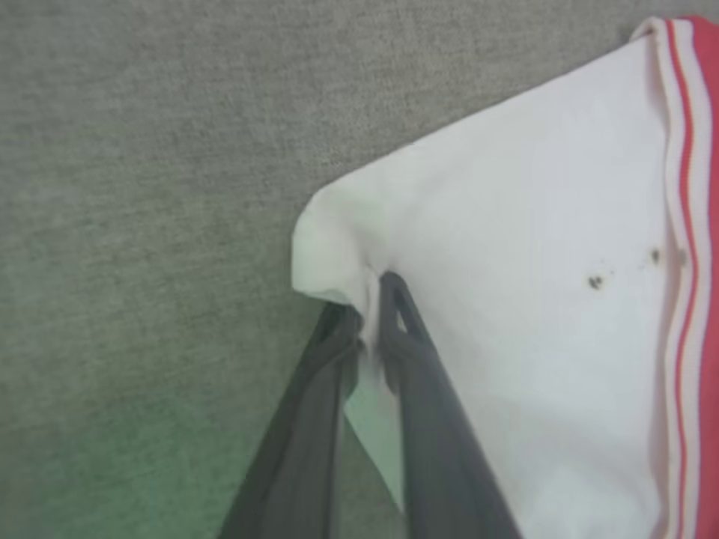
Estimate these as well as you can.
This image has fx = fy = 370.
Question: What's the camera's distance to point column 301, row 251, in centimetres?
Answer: The distance from the camera to point column 301, row 251 is 8.8 centimetres.

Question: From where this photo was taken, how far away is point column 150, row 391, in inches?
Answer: The distance from the camera to point column 150, row 391 is 3.4 inches.

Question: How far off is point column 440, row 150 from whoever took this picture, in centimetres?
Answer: Looking through the camera, point column 440, row 150 is about 9.3 centimetres away.

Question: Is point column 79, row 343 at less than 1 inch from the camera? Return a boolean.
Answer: False

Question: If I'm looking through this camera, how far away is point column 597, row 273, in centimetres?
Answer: The distance between the lens and point column 597, row 273 is 10.4 centimetres.

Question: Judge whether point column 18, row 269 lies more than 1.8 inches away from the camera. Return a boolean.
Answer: True

